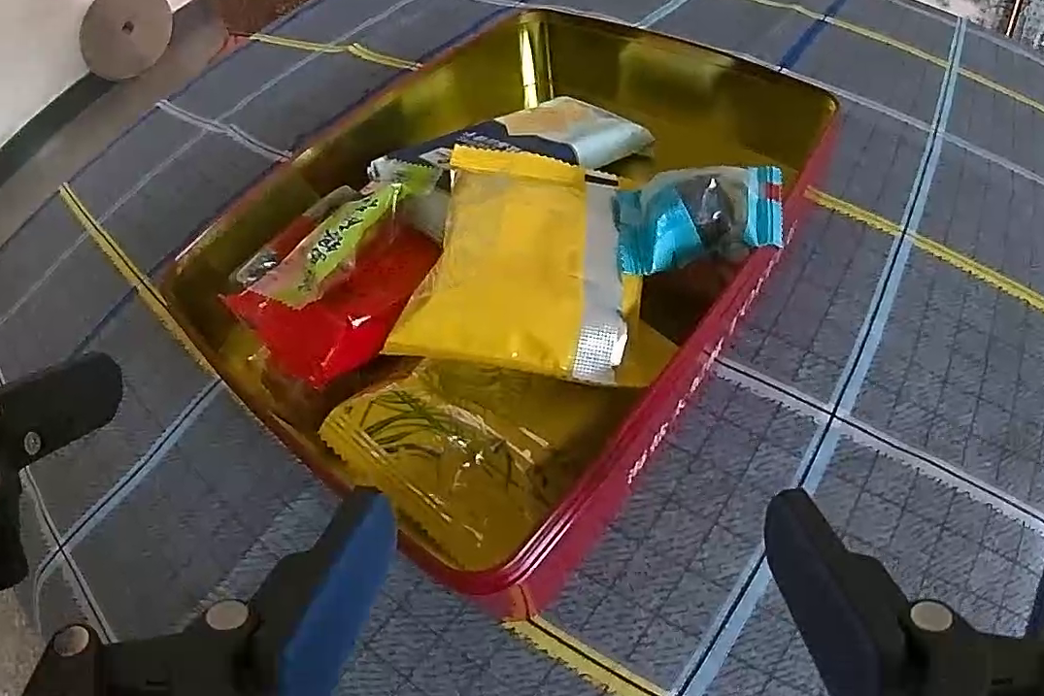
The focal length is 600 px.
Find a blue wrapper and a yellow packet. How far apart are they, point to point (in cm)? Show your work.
Blue wrapper: at (701, 228), depth ≈ 17.9 cm
Yellow packet: at (522, 281), depth ≈ 16.0 cm
Difference across the image ≈ 5.6 cm
Depth difference = 17.9 - 16.0 = 1.9 cm
Distance = √(difference across the image² + depth difference²) = √(5.6² + 1.9²) = 5.9 cm
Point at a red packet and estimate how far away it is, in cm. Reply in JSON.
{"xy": [337, 320], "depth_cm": 17.1}
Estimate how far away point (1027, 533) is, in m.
0.16
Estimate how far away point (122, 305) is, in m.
0.25
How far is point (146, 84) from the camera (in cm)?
190.4
